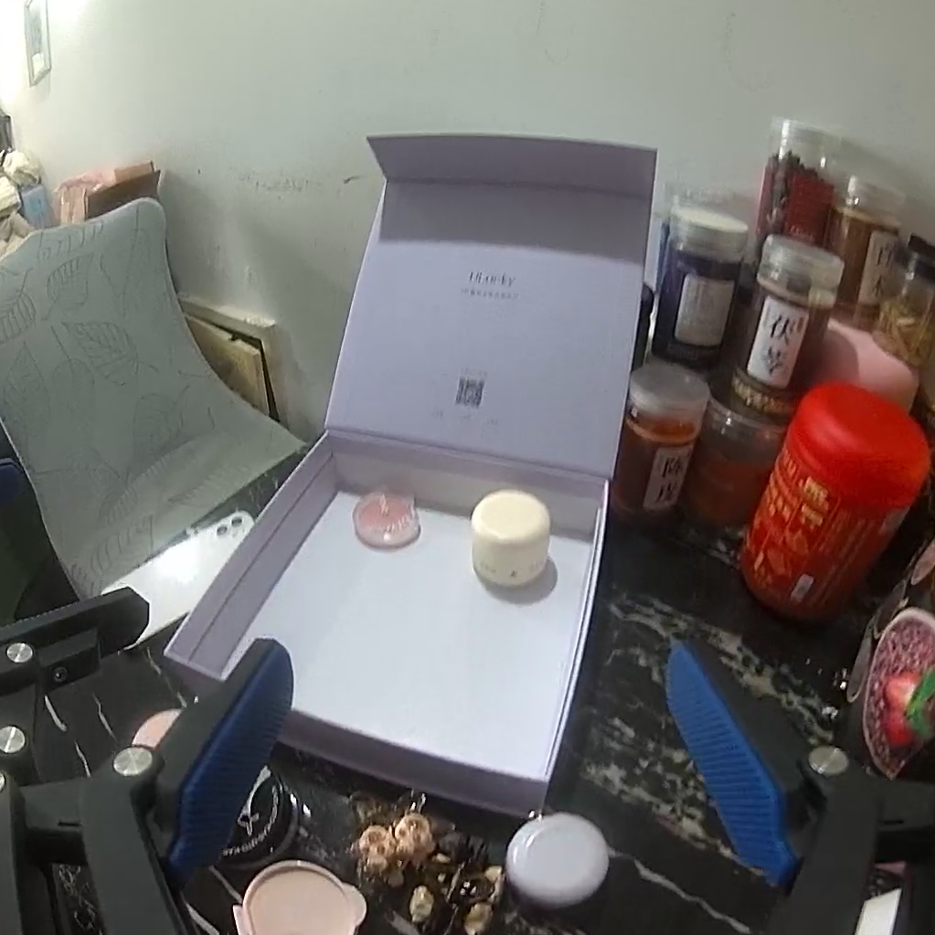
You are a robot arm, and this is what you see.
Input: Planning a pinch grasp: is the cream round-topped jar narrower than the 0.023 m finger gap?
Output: Nope
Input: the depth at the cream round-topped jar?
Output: Approx. 0.370 m
